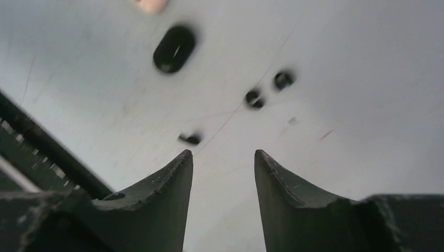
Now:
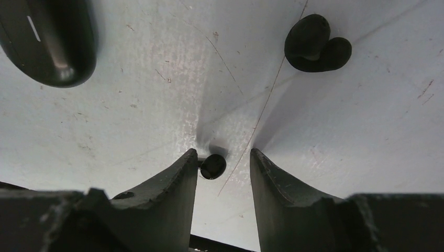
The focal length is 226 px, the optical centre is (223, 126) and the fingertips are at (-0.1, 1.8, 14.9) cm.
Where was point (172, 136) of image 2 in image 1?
[181, 118]
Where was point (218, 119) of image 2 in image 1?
[206, 118]
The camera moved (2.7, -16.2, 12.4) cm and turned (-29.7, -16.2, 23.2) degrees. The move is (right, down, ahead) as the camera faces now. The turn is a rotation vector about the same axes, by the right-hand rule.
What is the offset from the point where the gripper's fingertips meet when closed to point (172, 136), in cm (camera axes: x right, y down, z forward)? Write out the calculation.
Match in image 1: (181, 118)
Lens distortion: small
Corrected for the turn = (181, 118) rotated by (29.7, 16.2, -23.2) degrees = (218, -2)
Shift in y = -2 - 136 = -138 px
Pixels from centre = -2 - 126 = -128 px
Depth = (focal length · move down - pixels from centre · move ahead) / shift = (226 · (-16.2) - (-128) · 12.4) / (-138) = (-3661.2 - (-1587.2)) / (-138) = -2074 / (-138) = 15.0 cm
Right of the camera = (x - centre x) · depth / focal length = (172 - 223) · 15.0 / 226 = -3.4 cm
Down from the camera = (y - centre y) · depth / focal length = (136 - 126) · 15.0 / 226 = 0.7 cm
From the fingertips = (right, down, depth) - fingertips = (-3.4, 0.7, 15.0) - (-0.1, 1.8, 14.9) = (-3.3, -1.1, 0.1) cm
Between the fingers? maybe
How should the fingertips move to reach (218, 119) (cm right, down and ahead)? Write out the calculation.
Match in image 1: (206, 118)
Lens distortion: small
Corrected for the turn = (206, 118) rotated by (29.7, 16.2, -23.2) degrees = (243, -17)
Shift in y = -17 - 119 = -136 px
Pixels from centre = -17 - 126 = -143 px
Depth = (focal length · move down - pixels from centre · move ahead) / shift = (226 · (-16.2) - (-143) · 12.4) / (-136) = (-3661.2 - (-1773.2)) / (-136) = -1888 / (-136) = 13.9 cm
Right of the camera = (x - centre x) · depth / focal length = (218 - 223) · 13.9 / 226 = -0.3 cm
Down from the camera = (y - centre y) · depth / focal length = (119 - 126) · 13.9 / 226 = -0.4 cm
From the fingertips = (right, down, depth) - fingertips = (-0.3, -0.4, 13.9) - (-0.1, 1.8, 14.9) = (-0.2, -2.2, -1.0) cm
Between the fingers? no
